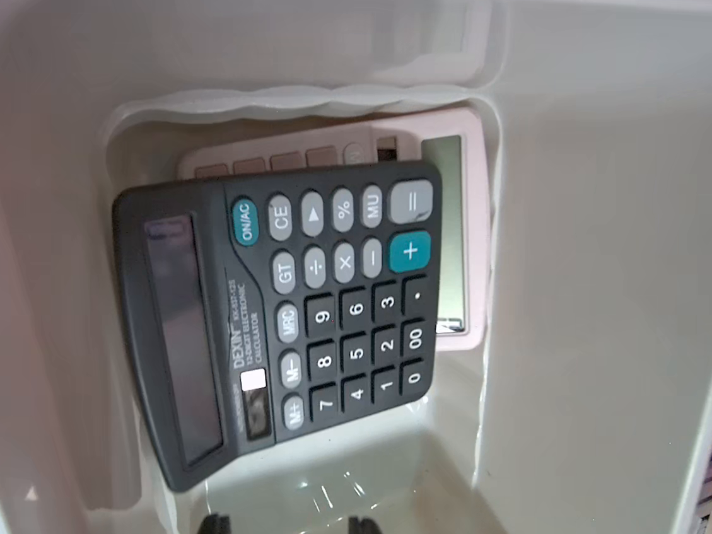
The spot at (388, 102) and the pink calculator at (473, 227) are 75 millimetres apart.
The straight-line distance between the spot at (499, 128) and the spot at (364, 314) is 116 millimetres.
The distance from the spot at (430, 480) to the spot at (346, 468) is 73 millimetres.
